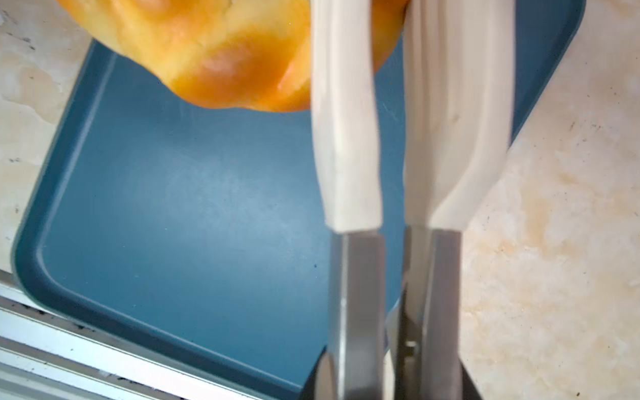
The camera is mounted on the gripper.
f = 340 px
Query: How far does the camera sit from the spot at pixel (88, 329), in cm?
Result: From where the picture was taken, the spot at pixel (88, 329) is about 30.8 cm away.
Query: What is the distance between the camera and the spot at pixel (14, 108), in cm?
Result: From where the picture was taken, the spot at pixel (14, 108) is about 26.1 cm away.
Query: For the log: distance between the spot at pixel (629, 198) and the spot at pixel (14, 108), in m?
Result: distance from the spot at pixel (629, 198) to the spot at pixel (14, 108) is roughly 0.460 m
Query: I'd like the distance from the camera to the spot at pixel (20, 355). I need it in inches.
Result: Looking through the camera, the spot at pixel (20, 355) is about 12.4 in away.
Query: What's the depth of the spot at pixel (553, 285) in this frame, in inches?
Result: Seen from the camera, the spot at pixel (553, 285) lies at a depth of 10.7 in.
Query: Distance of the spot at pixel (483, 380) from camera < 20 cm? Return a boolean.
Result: False
